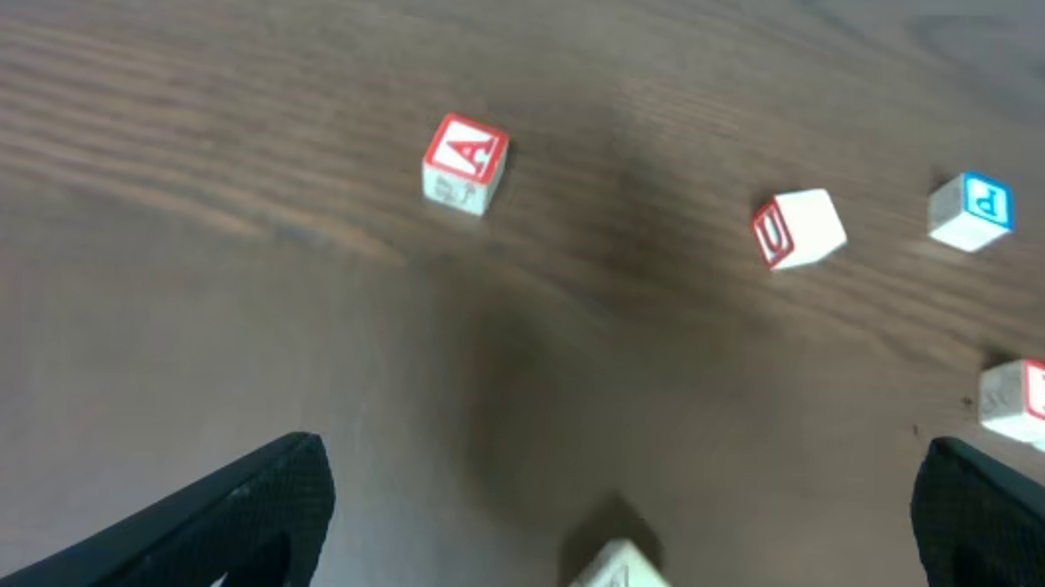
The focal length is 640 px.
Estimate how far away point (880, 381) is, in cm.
32.2
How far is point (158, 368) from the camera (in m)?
0.243
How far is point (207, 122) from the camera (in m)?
0.287
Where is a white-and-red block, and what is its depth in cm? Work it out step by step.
Pixel: (466, 156)
Opposite edges: (448, 206), (478, 125)
Size in the image = √((478 − 448)² + (206 − 125)²) = 86 px
Real size ≈ 4.0 cm
Distance from the camera = focal length × real size / size in the image = 640 × 4.0 / 86 = 29.8 cm
